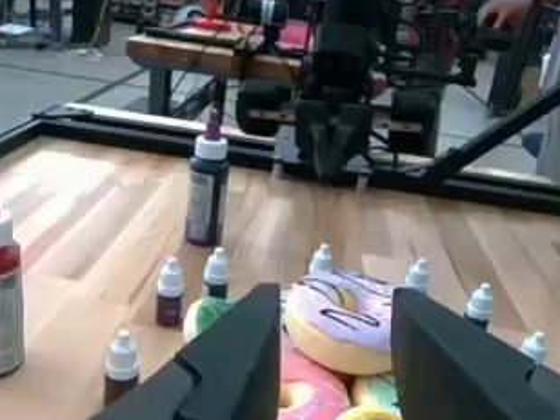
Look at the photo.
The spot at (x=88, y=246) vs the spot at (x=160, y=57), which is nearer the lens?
The spot at (x=88, y=246)

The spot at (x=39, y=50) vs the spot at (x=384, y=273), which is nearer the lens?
The spot at (x=384, y=273)

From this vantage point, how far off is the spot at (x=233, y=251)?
53.8 centimetres

